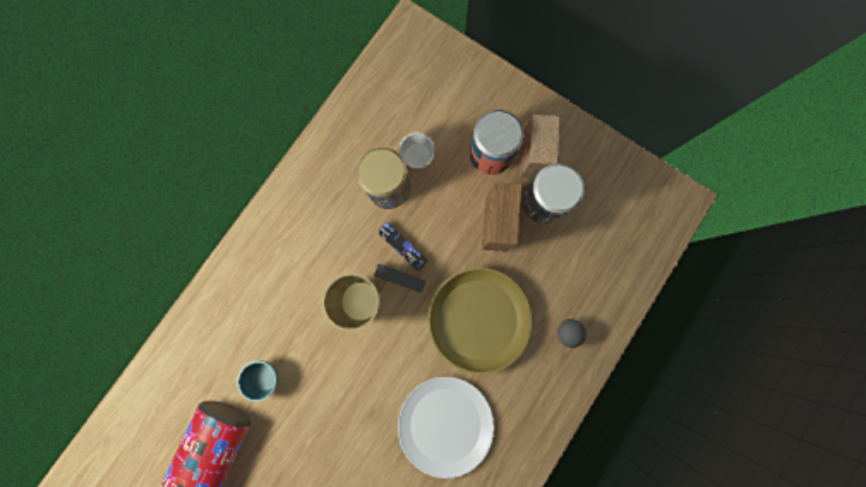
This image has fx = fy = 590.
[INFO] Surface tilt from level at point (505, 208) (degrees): 0°
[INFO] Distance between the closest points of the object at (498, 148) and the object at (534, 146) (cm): 1.2 cm
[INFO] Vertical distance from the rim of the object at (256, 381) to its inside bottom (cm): 4.0 cm
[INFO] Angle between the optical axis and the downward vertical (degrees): 5°
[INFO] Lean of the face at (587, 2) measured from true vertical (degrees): 0°
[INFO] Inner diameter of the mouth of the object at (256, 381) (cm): 4.8 cm
